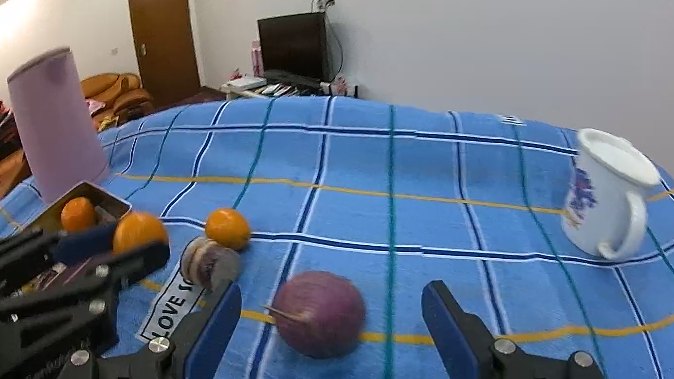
Could a parallel gripper set to 0.8 in close around the purple round fruit at (319,321)? Answer yes or no.
no
Compare the tin at (105,204) with the layered round snack at (209,262): which one is closer to the camera?
layered round snack
How far from the camera would you say the purple round fruit at (319,321) is, in inches?
5
